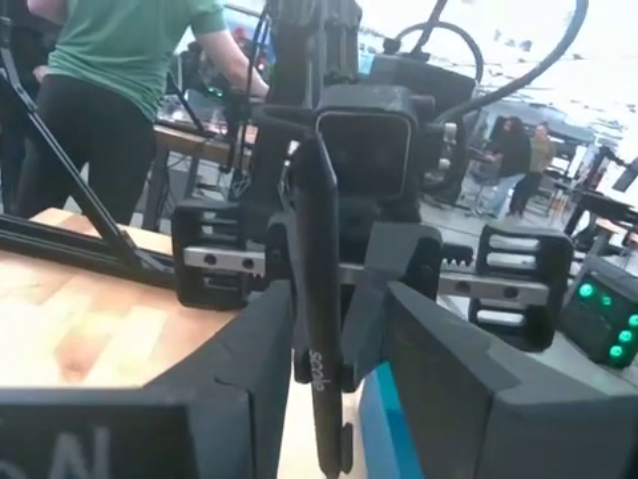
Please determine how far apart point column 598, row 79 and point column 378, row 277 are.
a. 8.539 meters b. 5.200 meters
b
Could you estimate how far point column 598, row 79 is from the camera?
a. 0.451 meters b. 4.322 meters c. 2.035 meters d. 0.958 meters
b
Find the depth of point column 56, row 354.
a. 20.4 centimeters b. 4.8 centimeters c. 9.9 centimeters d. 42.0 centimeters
d
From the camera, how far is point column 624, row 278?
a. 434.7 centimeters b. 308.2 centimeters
b
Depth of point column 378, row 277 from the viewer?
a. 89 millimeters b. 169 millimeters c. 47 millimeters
b
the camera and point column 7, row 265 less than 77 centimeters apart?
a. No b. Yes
b
